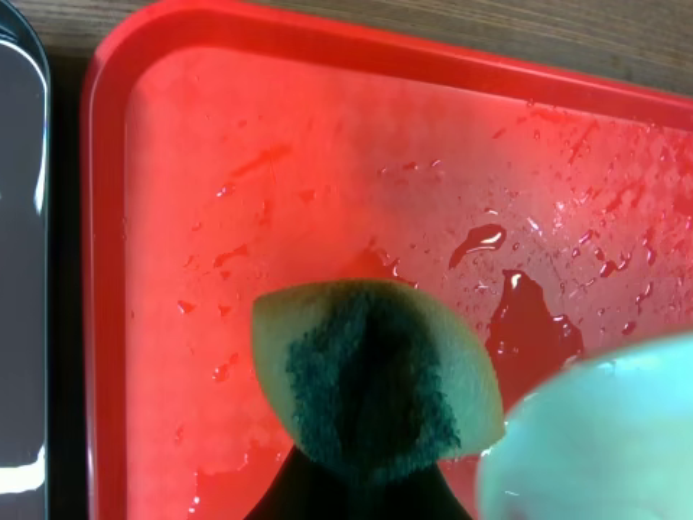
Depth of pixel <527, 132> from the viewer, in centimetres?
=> about 24.6 centimetres
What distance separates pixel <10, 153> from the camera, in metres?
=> about 0.177 metres
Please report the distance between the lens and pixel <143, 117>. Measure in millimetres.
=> about 189 millimetres
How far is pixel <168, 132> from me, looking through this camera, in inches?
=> about 7.6 inches
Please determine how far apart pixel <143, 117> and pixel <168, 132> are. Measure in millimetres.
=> about 10 millimetres
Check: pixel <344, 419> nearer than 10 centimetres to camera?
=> yes
